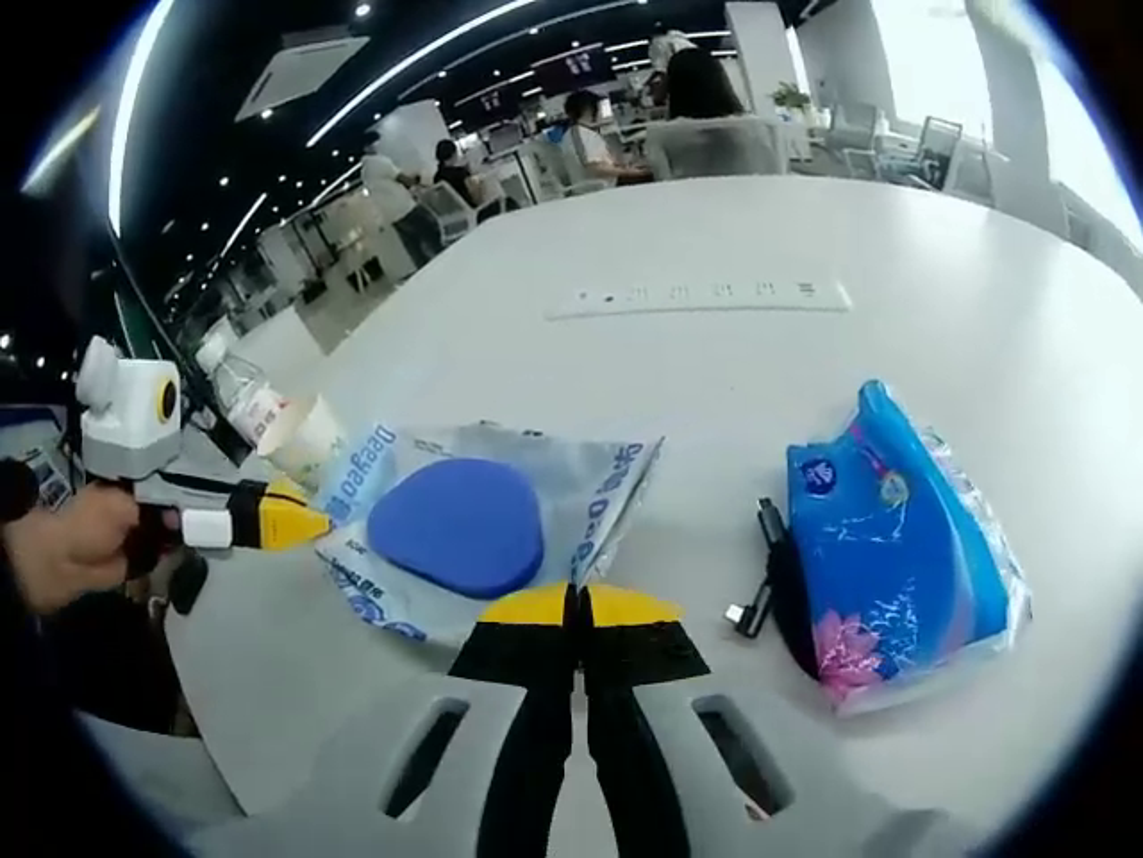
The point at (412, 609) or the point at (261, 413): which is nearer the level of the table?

point at (412, 609)

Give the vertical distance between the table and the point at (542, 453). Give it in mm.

40

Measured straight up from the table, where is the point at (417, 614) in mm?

34

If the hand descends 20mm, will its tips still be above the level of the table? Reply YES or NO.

YES.

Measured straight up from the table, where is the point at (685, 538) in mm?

0

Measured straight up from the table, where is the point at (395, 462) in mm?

40

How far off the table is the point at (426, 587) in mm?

36

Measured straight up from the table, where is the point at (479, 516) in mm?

41

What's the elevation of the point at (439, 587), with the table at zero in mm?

36

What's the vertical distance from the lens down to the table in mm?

174

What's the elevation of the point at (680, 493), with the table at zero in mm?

0

